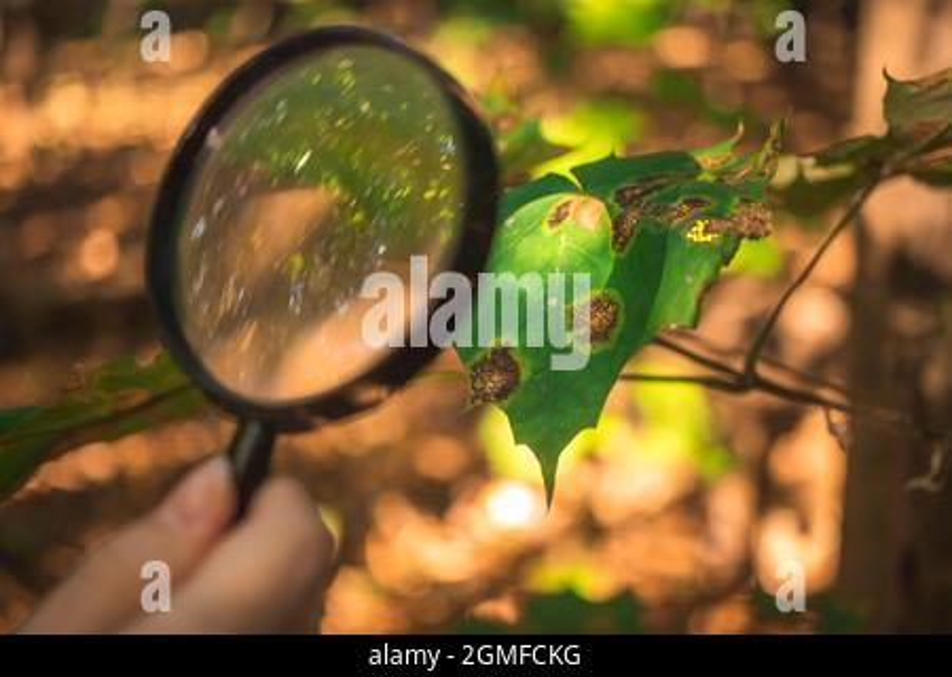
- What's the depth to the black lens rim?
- 533 millimetres
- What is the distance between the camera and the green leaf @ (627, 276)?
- 487 millimetres
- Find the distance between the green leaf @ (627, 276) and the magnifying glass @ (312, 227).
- 85 millimetres
